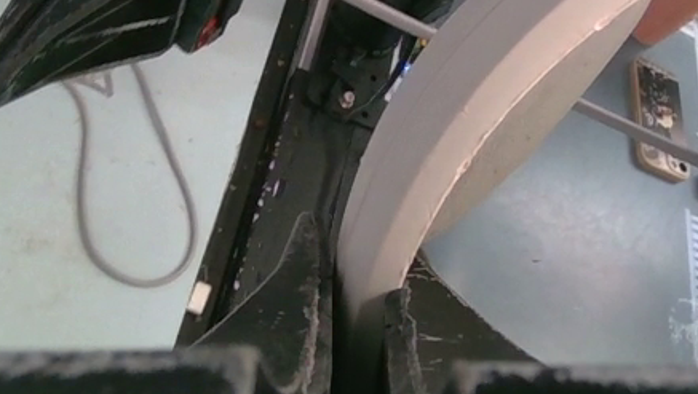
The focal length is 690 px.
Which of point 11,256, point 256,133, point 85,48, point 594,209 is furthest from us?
point 594,209

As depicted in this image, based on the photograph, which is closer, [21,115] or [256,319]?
[256,319]

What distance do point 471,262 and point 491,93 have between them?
0.516m

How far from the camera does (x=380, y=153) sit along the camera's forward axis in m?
0.106

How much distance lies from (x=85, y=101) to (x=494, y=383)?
1.663 ft

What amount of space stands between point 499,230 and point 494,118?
0.542 meters

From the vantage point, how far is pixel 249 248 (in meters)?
0.515

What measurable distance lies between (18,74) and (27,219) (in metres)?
0.235

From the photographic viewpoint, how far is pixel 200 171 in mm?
521

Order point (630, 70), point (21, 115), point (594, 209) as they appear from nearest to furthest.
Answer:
point (21, 115) → point (594, 209) → point (630, 70)

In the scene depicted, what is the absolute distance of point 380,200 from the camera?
0.332 feet

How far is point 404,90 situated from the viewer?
0.111 m

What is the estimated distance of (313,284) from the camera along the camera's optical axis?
103mm

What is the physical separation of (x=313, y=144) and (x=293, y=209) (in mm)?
62

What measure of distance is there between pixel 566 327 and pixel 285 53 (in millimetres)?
350

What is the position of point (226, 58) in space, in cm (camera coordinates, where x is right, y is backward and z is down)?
(-10.1, -56.5, -11.5)

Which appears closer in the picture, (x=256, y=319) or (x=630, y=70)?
(x=256, y=319)

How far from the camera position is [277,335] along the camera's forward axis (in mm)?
84

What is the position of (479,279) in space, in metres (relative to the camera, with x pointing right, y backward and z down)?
(0.114, -0.597, 0.071)

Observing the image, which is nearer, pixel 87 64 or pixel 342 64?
pixel 87 64

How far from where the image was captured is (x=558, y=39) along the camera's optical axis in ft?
0.306

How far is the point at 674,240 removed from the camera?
0.727 m

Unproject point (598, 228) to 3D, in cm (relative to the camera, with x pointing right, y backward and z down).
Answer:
(25.0, -68.1, 3.1)
